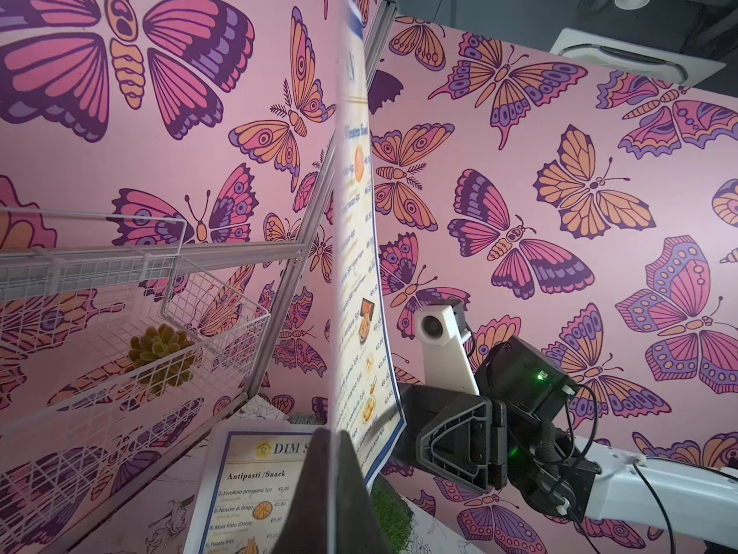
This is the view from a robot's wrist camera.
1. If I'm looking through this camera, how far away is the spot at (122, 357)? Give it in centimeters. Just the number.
38.9
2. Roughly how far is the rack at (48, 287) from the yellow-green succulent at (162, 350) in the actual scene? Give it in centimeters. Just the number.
10.6
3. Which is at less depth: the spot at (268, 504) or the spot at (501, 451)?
spot at (501, 451)
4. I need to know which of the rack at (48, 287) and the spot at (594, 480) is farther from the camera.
spot at (594, 480)
